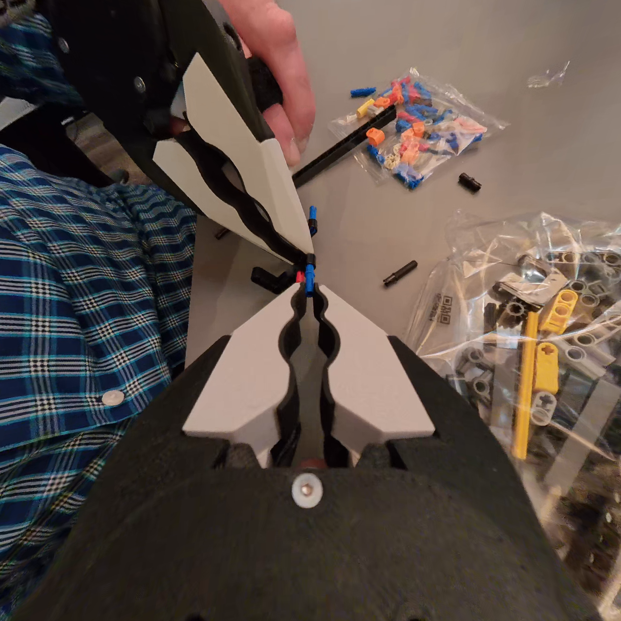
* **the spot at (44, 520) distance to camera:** 14.1 cm
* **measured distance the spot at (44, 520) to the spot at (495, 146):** 35.8 cm
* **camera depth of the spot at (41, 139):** 34.6 cm
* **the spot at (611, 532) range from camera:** 9.8 cm
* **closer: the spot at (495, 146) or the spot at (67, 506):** the spot at (67, 506)
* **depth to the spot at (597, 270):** 13.1 cm
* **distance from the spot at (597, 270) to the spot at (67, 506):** 30.9 cm
